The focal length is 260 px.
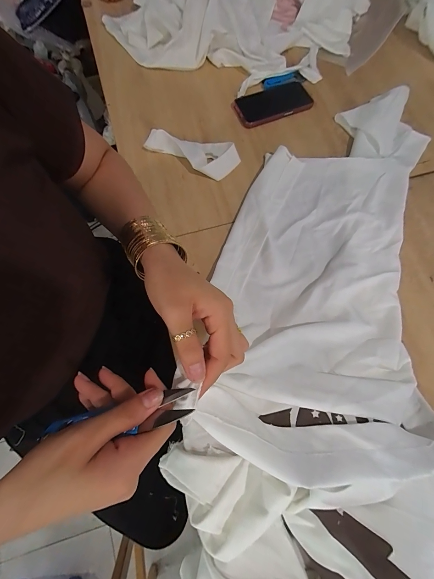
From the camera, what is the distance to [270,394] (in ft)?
0.95

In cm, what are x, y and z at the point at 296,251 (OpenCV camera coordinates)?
(14.2, -6.8, 47.0)

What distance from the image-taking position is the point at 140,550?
2.599 feet

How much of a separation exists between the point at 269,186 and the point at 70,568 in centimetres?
141.9

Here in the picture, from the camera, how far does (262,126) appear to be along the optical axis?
0.56 metres

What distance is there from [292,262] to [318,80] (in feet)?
1.49

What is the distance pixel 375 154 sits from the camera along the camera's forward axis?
525 millimetres

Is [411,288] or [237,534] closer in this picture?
[237,534]

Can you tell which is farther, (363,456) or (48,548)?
(48,548)

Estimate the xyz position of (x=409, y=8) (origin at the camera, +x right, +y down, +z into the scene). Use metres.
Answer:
(0.454, -0.664, 0.618)

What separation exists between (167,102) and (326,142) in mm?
364

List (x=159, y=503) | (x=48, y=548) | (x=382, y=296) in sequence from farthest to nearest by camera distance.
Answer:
(x=48, y=548) > (x=159, y=503) > (x=382, y=296)

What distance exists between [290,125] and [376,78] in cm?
25.4

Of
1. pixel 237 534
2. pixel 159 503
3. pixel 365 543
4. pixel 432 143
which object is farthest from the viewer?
pixel 432 143

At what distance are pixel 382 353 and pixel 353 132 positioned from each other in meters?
0.45

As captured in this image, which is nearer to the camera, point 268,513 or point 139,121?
point 268,513

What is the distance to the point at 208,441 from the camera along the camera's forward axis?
376mm

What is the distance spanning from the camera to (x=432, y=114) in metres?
0.55

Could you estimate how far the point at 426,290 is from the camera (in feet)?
1.50

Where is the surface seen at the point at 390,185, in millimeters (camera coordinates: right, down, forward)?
(328, -197, 497)

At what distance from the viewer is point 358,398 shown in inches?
12.77

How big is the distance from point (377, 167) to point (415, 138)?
0.11m

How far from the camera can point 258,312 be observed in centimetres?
43.6
